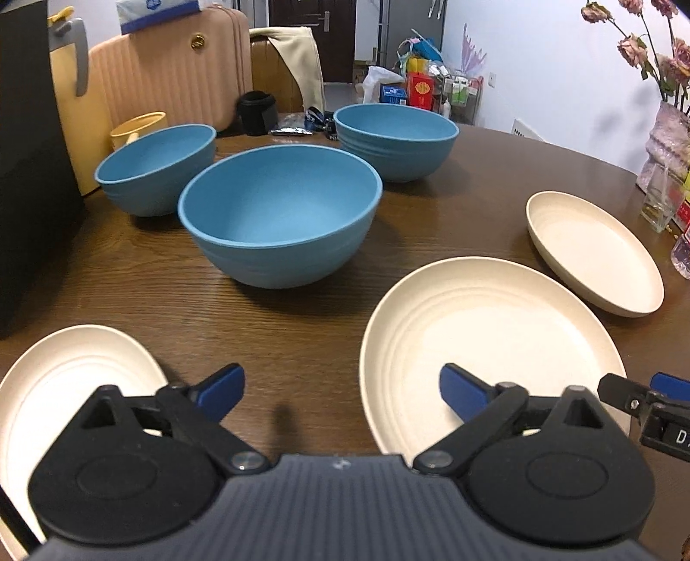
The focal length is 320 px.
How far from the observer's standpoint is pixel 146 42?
13.45 inches

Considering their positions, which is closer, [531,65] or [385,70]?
[531,65]

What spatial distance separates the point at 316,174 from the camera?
0.939 ft

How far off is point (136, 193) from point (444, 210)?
1.084 ft

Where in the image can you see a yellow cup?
(138, 127)

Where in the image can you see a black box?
(30, 173)

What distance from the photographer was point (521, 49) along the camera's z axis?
110.8 centimetres

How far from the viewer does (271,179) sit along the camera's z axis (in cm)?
28.7

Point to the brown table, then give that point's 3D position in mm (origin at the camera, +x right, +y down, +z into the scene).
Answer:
(328, 328), at (-10, 30, 232)

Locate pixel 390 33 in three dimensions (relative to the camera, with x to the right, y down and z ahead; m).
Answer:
(0.440, -2.338, 2.281)

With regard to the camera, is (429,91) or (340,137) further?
(429,91)

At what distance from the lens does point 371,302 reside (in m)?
0.249

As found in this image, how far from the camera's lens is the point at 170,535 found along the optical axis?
0.034 meters

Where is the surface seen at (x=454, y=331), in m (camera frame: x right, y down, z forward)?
(0.080, 0.032, 0.222)

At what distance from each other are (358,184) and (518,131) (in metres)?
1.518

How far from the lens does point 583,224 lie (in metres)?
0.330

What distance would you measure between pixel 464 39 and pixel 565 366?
2595 mm

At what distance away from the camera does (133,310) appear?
9.32 inches

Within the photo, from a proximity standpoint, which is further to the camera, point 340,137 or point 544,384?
point 340,137

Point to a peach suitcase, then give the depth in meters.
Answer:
[173, 74], 0.394 meters

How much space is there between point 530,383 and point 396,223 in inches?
7.90
